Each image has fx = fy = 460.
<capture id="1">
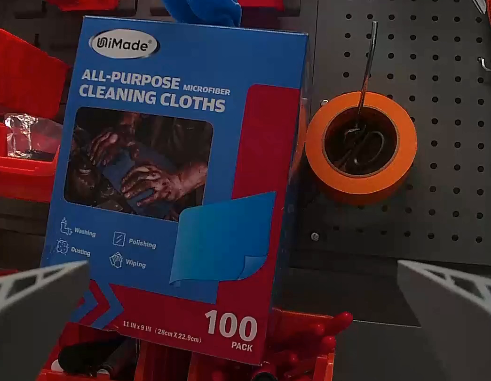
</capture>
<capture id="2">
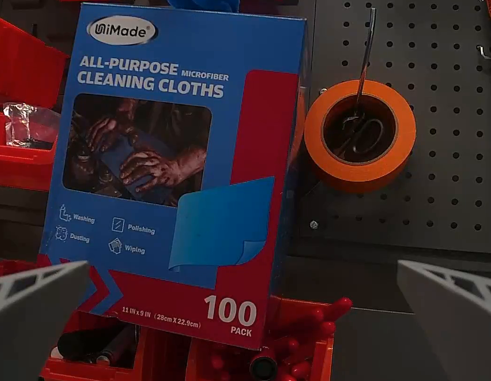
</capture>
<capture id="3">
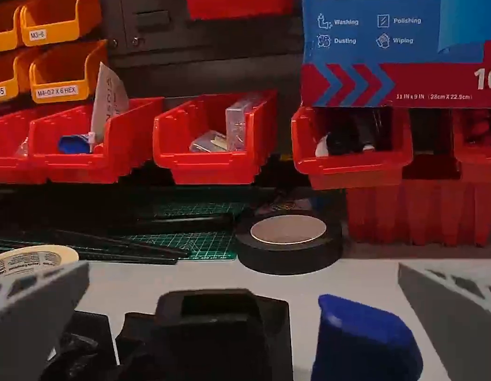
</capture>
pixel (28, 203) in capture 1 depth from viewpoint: 58.8 centimeters
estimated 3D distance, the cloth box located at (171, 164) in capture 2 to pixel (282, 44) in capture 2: 11.7 centimeters
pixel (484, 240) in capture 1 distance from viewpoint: 47.9 centimeters
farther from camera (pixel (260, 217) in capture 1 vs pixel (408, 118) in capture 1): pixel (408, 118) in capture 1
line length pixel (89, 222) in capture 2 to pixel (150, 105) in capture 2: 9.8 centimeters
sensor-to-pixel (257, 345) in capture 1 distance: 31.9 centimeters
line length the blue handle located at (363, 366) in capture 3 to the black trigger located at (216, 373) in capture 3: 3.8 centimeters
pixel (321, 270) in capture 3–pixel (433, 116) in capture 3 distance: 18.2 centimeters
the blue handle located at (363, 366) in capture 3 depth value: 11.8 centimeters
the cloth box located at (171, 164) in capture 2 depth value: 32.8 centimeters
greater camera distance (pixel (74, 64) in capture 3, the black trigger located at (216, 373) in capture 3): pixel (74, 64) in capture 3
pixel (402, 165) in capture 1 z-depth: 45.0 centimeters
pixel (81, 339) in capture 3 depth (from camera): 26.9 centimeters
